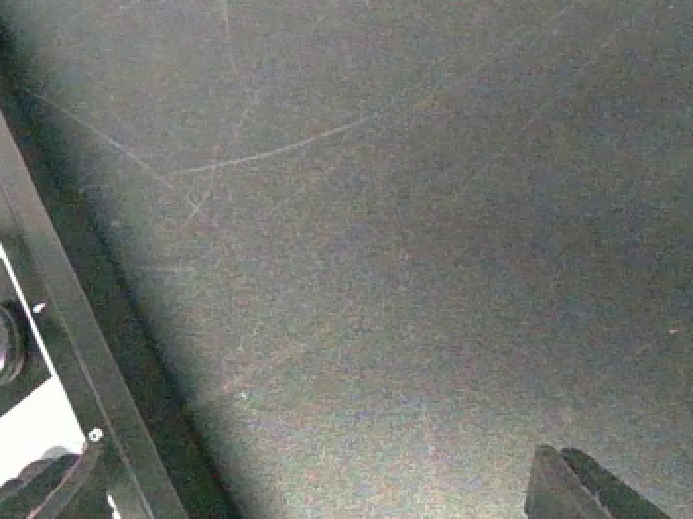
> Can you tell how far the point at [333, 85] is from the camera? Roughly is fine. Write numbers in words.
Fifteen centimetres
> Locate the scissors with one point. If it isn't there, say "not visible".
not visible
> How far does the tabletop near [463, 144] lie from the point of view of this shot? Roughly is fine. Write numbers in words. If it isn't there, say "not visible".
Fourteen centimetres
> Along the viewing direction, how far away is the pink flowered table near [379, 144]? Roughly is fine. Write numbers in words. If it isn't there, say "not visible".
not visible
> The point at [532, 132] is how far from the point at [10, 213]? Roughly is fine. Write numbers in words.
Eleven centimetres
